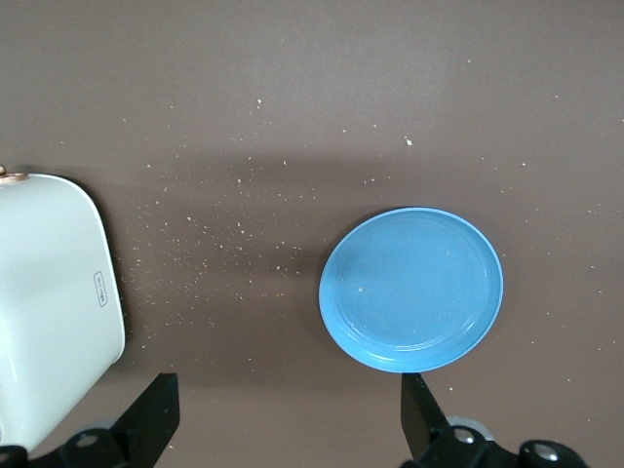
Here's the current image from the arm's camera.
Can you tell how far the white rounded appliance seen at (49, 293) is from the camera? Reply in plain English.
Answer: I'd say 12.5 inches.
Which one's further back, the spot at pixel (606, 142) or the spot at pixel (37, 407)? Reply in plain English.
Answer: The spot at pixel (606, 142) is farther.
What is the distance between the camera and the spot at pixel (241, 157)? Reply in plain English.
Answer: It's 15.3 inches away.
